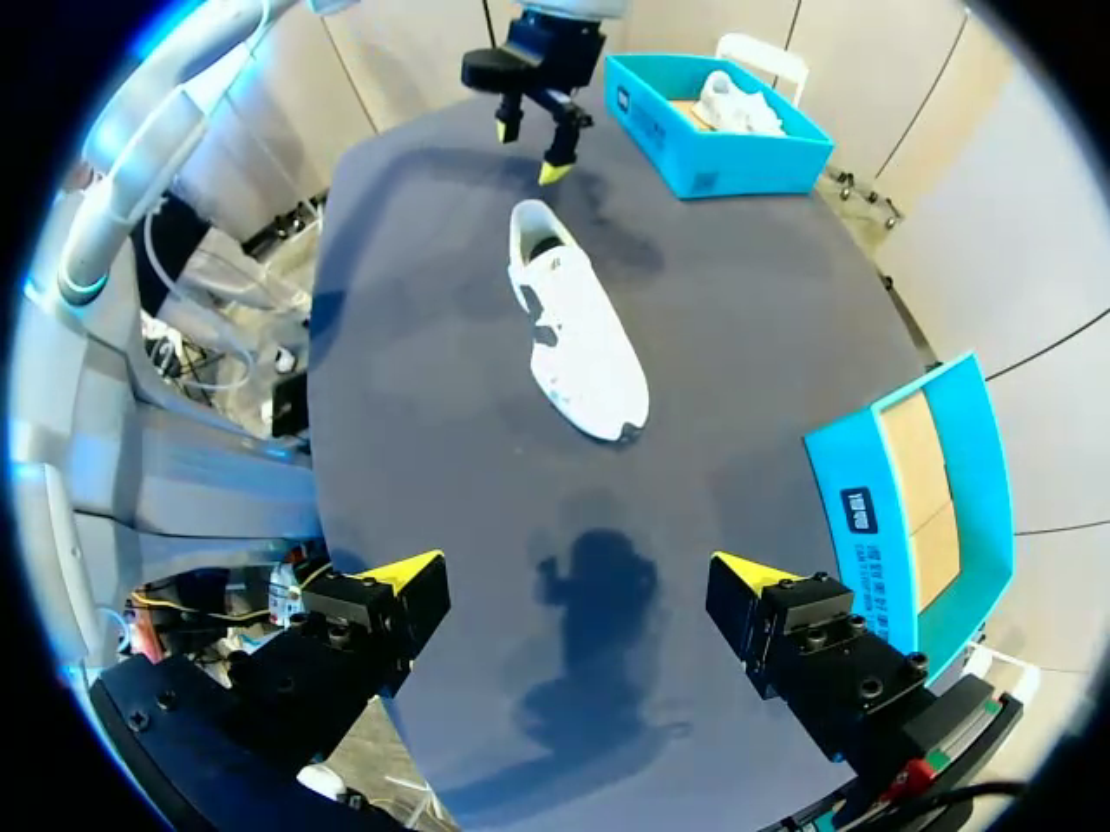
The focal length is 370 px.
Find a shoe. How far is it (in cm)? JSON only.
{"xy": [581, 337], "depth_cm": 35.7}
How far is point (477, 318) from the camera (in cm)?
45.6
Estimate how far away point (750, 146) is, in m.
0.383
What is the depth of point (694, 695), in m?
0.340
